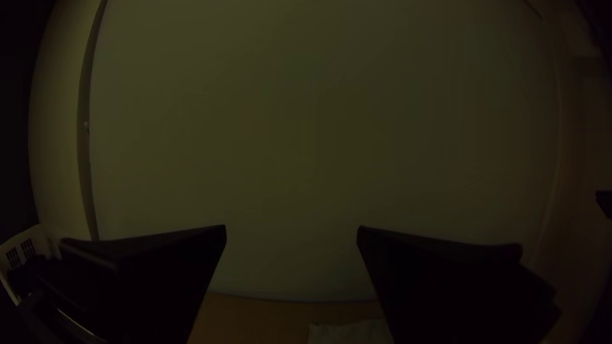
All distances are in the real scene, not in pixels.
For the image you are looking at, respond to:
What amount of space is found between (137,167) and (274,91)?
369 mm

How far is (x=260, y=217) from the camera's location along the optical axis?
0.46 m

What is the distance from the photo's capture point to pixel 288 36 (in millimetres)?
395

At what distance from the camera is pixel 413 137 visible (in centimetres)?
45.2

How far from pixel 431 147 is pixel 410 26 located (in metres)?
0.30

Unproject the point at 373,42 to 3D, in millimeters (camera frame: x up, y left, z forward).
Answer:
(280, -149, 408)

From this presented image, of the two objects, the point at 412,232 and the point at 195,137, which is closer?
the point at 195,137

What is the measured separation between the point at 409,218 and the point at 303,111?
346 millimetres

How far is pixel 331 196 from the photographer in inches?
18.16

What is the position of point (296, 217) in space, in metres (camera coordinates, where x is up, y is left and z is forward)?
(-0.096, 0.019, 0.464)

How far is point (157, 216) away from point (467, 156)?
79.5 centimetres

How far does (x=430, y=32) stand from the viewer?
405 millimetres

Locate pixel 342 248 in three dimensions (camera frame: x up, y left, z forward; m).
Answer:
(-0.174, -0.085, 0.485)

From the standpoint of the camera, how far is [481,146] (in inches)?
18.49

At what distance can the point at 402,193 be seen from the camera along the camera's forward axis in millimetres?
472

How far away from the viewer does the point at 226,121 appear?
1.373ft

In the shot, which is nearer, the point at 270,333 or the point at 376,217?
the point at 270,333

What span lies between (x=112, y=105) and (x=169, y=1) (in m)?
0.30

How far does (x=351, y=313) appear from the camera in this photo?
1.477 feet

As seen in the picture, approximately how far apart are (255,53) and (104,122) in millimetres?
433
